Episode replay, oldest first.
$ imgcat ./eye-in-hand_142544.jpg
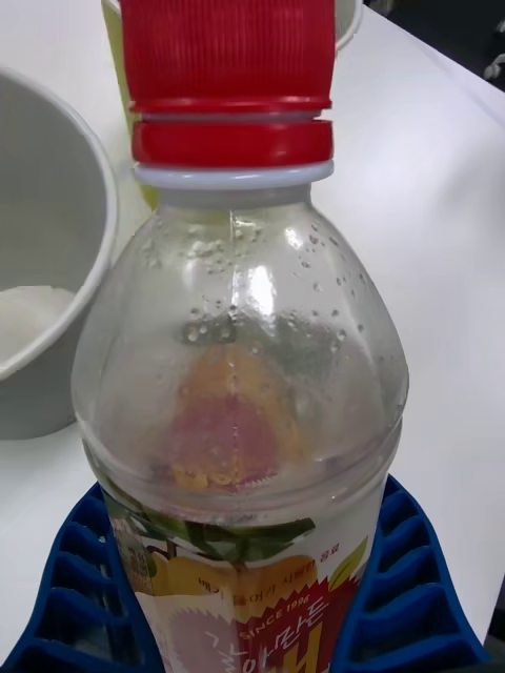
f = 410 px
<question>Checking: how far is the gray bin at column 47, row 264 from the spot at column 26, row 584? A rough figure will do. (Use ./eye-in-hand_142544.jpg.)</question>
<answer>269 millimeters</answer>
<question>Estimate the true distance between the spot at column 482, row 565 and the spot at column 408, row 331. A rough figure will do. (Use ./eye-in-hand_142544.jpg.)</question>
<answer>248 millimeters</answer>
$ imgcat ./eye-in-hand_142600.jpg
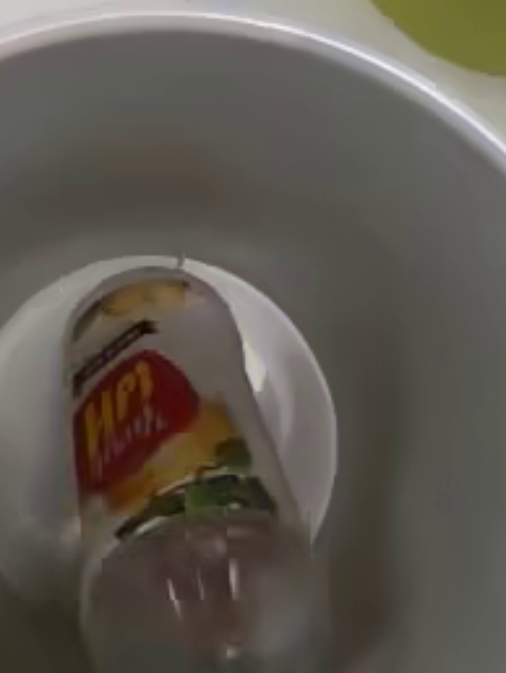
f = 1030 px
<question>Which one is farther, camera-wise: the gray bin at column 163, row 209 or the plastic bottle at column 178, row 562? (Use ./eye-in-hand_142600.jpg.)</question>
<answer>the gray bin</answer>
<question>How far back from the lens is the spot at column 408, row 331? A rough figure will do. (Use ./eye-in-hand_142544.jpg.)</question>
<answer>482 millimeters</answer>
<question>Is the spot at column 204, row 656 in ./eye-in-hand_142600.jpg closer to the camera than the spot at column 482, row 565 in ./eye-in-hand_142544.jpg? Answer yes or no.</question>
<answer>yes</answer>
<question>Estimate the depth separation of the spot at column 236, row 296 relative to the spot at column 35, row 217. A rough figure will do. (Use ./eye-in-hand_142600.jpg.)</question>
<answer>71 millimeters</answer>
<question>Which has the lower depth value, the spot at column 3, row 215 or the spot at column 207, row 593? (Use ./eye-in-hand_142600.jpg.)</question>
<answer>the spot at column 207, row 593</answer>
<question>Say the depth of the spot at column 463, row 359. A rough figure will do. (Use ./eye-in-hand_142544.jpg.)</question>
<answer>483 millimeters</answer>
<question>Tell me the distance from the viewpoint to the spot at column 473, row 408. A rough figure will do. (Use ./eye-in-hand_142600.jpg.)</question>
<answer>291 millimeters</answer>
